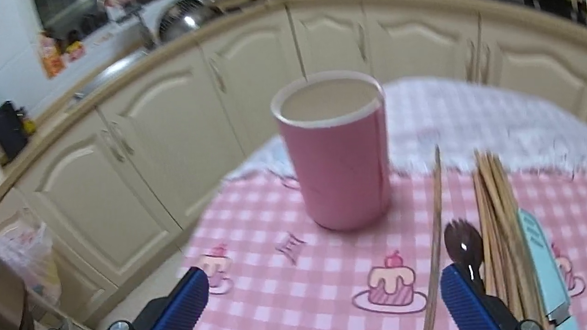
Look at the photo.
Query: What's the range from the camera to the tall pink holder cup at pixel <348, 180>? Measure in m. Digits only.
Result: 0.204
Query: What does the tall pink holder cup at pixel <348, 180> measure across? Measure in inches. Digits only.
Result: 2.8
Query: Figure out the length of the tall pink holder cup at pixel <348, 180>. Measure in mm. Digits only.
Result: 132
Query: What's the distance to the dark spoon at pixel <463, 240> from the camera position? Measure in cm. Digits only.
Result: 21.0
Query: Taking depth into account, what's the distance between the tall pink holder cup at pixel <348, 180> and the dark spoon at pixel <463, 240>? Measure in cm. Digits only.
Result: 10.8
